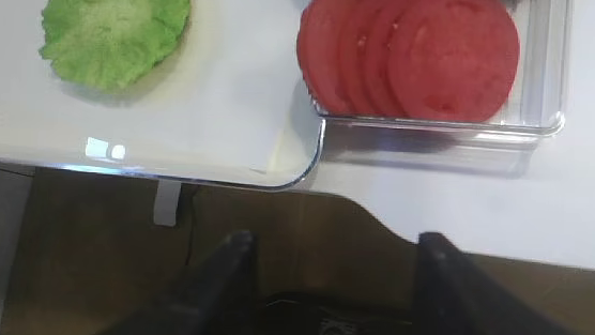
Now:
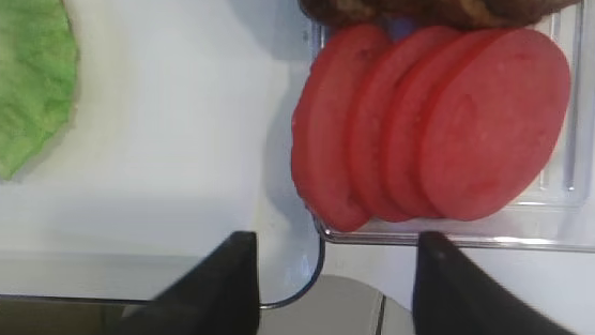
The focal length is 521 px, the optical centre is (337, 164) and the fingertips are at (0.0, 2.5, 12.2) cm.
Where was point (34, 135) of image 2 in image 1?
[148, 62]
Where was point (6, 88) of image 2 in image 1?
[141, 33]
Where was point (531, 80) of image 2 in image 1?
[481, 26]
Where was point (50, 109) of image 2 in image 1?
[163, 46]
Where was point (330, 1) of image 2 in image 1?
out of view
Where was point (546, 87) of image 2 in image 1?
[494, 37]
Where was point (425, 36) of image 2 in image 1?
out of view
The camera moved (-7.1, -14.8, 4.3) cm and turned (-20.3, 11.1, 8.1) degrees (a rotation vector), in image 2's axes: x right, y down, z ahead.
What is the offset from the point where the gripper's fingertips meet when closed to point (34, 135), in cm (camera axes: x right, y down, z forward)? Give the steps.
Match in image 1: (148, 62)
Lens distortion: small
Without the rotation = (148, 62) rotated by (20.3, -11.1, -8.1) degrees = (-49, -132)
Parallax in y = -132 - 135 = -267 px
Pixels from centre = -132 - 164 = -296 px
Depth = (focal length * move down - pixels from centre * move ahead) / parallax = (521 * (-14.8) - (-296) * 4.3) / (-267) = (-7710.8 - (-1272.8)) / (-267) = -6438 / (-267) = 24.1 cm
Right of the camera = (x - centre x) * depth / focal length = (34 - 337) * 24.1 / 521 = -14.0 cm
Down from the camera = (y - centre y) * depth / focal length = (135 - 164) * 24.1 / 521 = -1.3 cm
From the fingertips = (right, down, depth) - fingertips = (-14.0, -1.3, 24.1) - (0.0, 2.5, 12.2) = (-14.0, -3.8, 11.9) cm
Between the fingers? no
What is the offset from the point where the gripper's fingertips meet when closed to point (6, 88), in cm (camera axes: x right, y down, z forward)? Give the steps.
Match in image 1: (141, 33)
Lens distortion: small
Without the rotation = (141, 33) rotated by (20.3, -11.1, -8.1) degrees = (-73, -174)
Parallax in y = -174 - 88 = -262 px
Pixels from centre = -174 - 164 = -338 px
Depth = (focal length * move down - pixels from centre * move ahead) / parallax = (521 * (-14.8) - (-338) * 4.3) / (-262) = (-7710.8 - (-1453.4)) / (-262) = -6257.4 / (-262) = 23.9 cm
Right of the camera: about -15.0 cm
Down from the camera: about -3.4 cm
From the fingertips = (right, down, depth) - fingertips = (-15.0, -3.4, 23.9) - (0.0, 2.5, 12.2) = (-15.0, -5.9, 11.7) cm
Between the fingers? no
